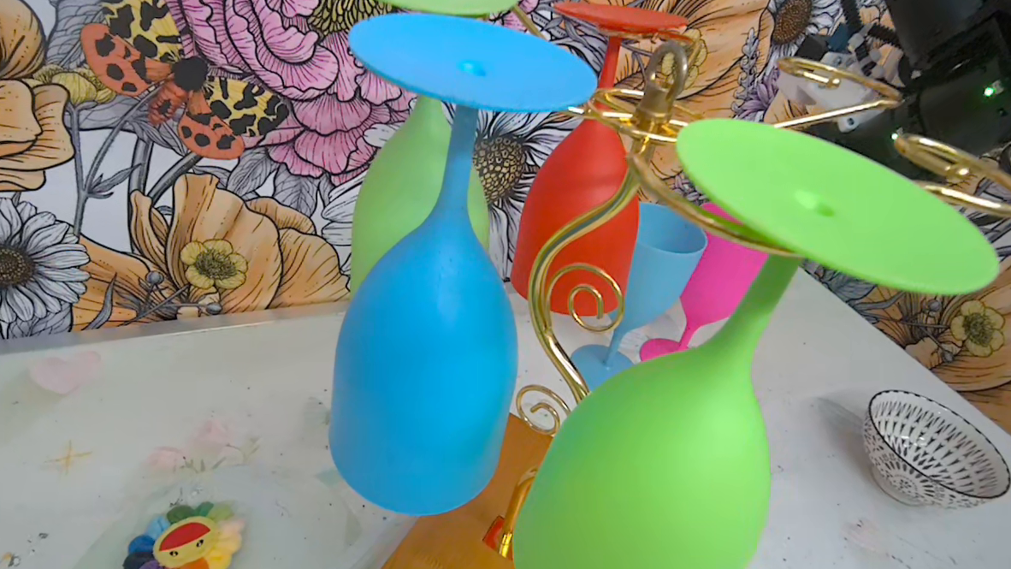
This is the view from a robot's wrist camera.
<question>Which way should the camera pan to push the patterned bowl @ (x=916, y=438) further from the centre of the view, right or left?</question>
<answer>left</answer>
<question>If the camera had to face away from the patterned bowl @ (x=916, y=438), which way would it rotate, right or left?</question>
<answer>left</answer>
